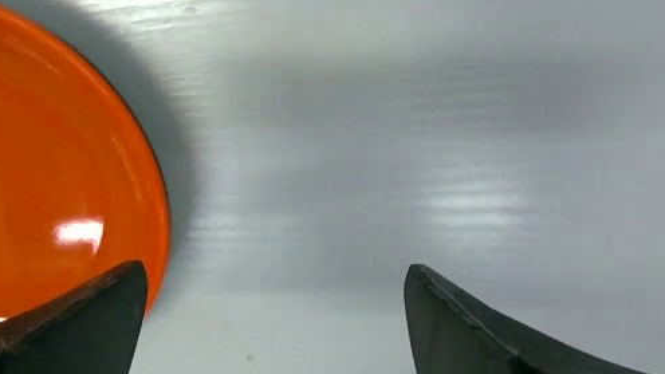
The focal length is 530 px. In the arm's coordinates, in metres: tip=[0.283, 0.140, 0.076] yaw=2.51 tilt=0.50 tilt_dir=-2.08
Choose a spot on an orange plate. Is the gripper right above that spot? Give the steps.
Orange plate: pixel (8, 180)
Going straight down, the gripper lands at: (290, 200)
Gap right in the image ≈ -0.109 m
Gap up in the image ≈ 0.008 m
Image right, in the arm's axes = (cos(yaw), sin(yaw)) = (cos(2.51), sin(2.51)) = (-0.807, 0.590)
Image up, in the arm's axes = (-sin(yaw), cos(yaw)) = (-0.590, -0.807)
Move = gap right × image right + gap up × image up = -0.109 × (-0.807, 0.590) + 0.008 × (-0.590, -0.807) = (0.083, -0.071) m
Target = tip + move = (0.283, 0.140) + (0.083, -0.071) = (0.366, 0.069) m
Distance to move = √(0.083² + (-0.071)²) = 0.109 m
Lined up (within 0.02 m)? 0.109 ≥ 0.02, so no
